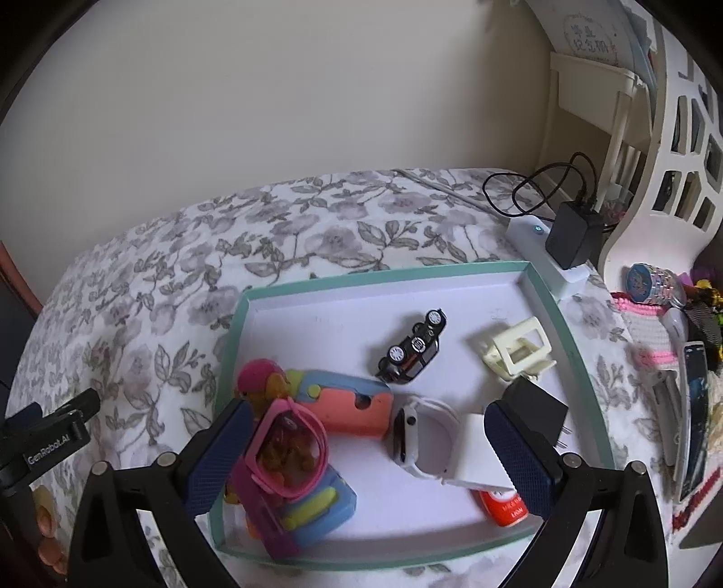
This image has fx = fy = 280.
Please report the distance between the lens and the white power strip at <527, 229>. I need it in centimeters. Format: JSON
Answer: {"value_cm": 28.1}
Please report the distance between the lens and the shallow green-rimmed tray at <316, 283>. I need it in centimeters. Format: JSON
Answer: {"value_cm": 25.6}
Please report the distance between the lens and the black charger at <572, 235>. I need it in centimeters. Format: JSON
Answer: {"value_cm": 21.0}
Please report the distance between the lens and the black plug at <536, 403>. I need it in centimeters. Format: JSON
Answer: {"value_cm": 16.4}
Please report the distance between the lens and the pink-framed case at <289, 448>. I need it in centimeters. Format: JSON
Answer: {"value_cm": 17.2}
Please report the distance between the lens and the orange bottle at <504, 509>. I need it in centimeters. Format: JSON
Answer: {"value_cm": 13.2}
